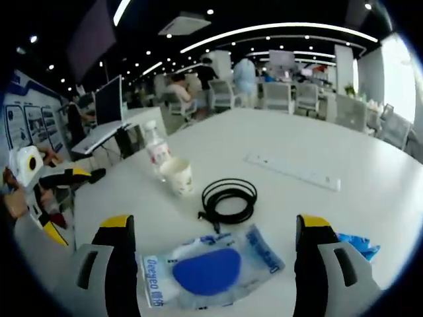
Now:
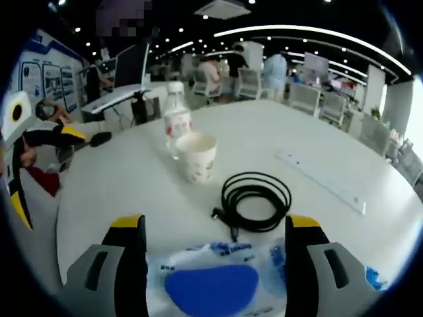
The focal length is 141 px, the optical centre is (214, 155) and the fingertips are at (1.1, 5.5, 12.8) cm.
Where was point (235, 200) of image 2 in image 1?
[214, 203]
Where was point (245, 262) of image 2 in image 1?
[228, 246]
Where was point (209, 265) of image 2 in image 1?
[201, 253]
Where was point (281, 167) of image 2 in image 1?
[250, 168]
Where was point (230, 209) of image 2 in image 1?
[210, 210]
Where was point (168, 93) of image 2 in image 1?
[146, 130]
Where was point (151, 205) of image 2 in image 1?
[150, 219]
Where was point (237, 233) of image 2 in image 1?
[219, 226]
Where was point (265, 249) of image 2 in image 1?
[242, 234]
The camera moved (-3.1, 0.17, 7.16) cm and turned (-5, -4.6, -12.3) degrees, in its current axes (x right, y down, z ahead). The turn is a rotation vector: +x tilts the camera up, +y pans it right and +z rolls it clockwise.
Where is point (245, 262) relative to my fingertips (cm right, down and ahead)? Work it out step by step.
Same point in image 1: (228, 246)
Lens distortion: too large to triangulate
Estimated depth: about 13.5 cm
Right of the camera: about 3.9 cm
Down from the camera: about 13.3 cm
From the fingertips = (right, down, depth) - fingertips = (3.9, 13.3, 13.5) - (1.1, 5.5, 12.8) = (2.8, 7.8, 0.7) cm
Between the fingers? no
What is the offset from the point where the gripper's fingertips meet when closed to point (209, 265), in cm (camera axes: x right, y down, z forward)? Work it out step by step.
Same point in image 1: (201, 253)
Lens distortion: too large to triangulate
Estimated depth: about 13.5 cm
Right of the camera: about -0.6 cm
Down from the camera: about 13.5 cm
From the fingertips = (right, down, depth) - fingertips = (-0.6, 13.5, 13.5) - (1.1, 5.5, 12.8) = (-1.7, 8.0, 0.7) cm
Between the fingers? no
